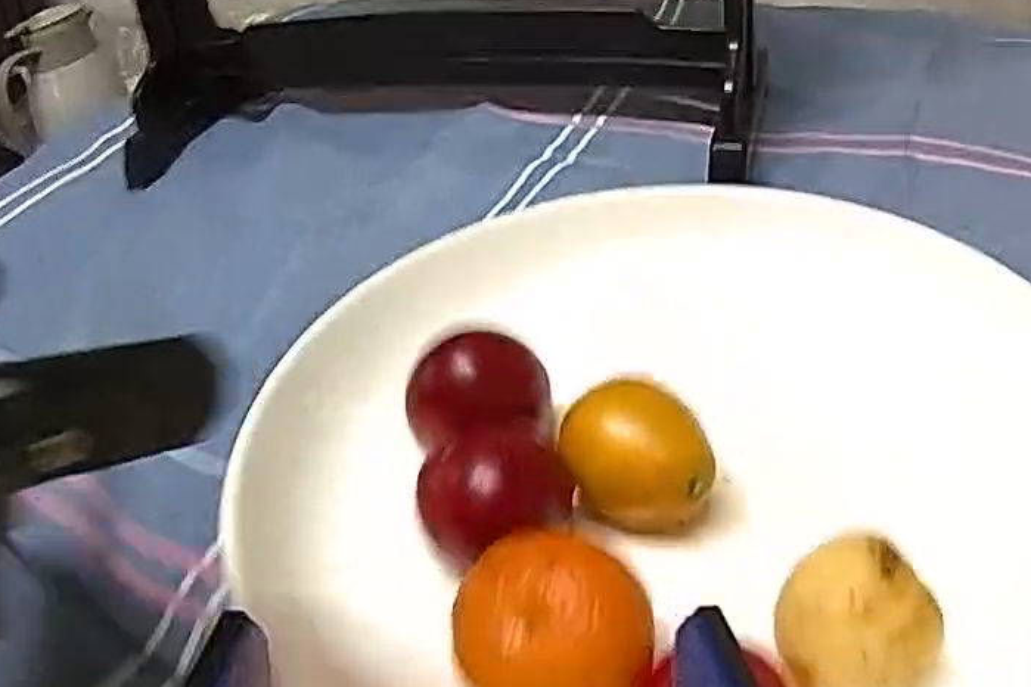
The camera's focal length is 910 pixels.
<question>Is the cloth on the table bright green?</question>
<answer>No, it's blue</answer>
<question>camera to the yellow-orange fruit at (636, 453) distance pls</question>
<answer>About 22.0 centimeters.</answer>
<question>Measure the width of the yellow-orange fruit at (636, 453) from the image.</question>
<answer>About 3.5 centimeters.</answer>
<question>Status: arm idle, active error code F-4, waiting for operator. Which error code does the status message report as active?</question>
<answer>The active error code is F-4.</answer>
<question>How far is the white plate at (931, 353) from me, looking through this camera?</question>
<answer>About 26.6 centimeters.</answer>
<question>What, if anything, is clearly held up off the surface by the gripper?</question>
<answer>Nothing that can be seen</answer>
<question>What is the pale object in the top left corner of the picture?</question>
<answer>It is a whitish jug or pitcher with a handle.</answer>
